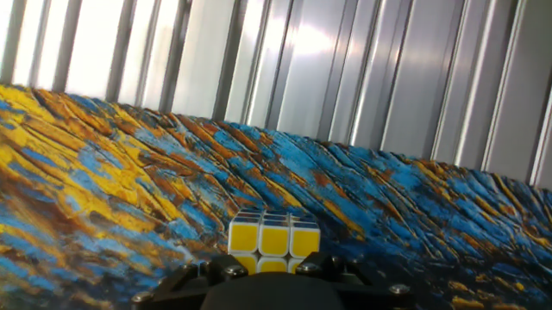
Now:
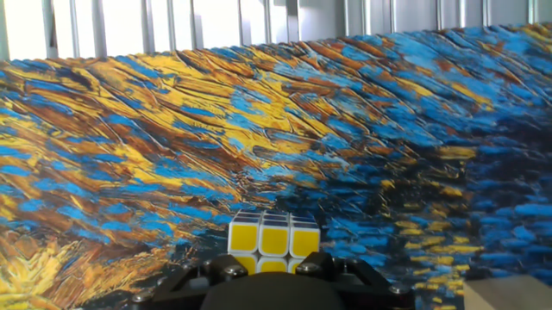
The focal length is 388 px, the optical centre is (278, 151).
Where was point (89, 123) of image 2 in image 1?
out of view
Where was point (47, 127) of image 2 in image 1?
out of view
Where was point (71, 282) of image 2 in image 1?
out of view
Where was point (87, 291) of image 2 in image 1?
out of view
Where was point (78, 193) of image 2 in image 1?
out of view
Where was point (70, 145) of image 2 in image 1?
out of view
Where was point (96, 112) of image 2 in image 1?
out of view
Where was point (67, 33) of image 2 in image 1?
out of view
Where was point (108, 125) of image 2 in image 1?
out of view
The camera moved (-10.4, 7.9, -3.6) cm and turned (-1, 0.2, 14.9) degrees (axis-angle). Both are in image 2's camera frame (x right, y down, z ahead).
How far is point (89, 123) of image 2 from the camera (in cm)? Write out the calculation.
Same point in image 1: out of view, so can't triangulate
Depth by eye ≈ 32.7 cm
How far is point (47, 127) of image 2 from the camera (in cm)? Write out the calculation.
Same point in image 1: out of view, so can't triangulate
Depth by eye ≈ 32.4 cm
